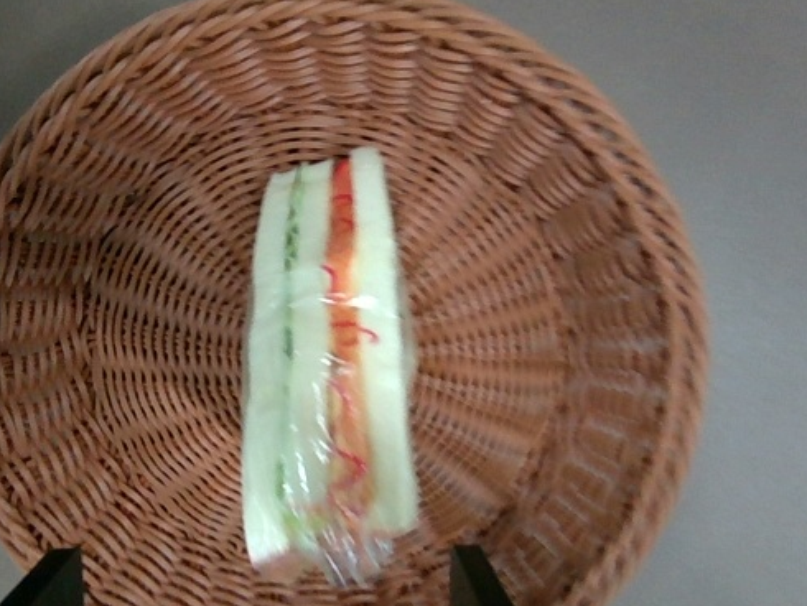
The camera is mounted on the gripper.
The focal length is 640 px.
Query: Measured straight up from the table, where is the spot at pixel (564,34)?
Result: Approximately 0.0 inches.
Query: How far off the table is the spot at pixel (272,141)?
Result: Approximately 0.8 inches.
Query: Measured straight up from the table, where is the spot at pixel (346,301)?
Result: Approximately 3.6 inches.
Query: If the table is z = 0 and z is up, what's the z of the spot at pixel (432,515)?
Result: Approximately 0.6 inches.
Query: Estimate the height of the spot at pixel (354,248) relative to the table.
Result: Approximately 3.0 inches.
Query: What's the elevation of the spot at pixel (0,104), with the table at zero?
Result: Approximately 0.0 inches.
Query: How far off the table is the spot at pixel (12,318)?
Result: Approximately 1.8 inches.
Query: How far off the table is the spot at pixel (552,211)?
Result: Approximately 0.9 inches.
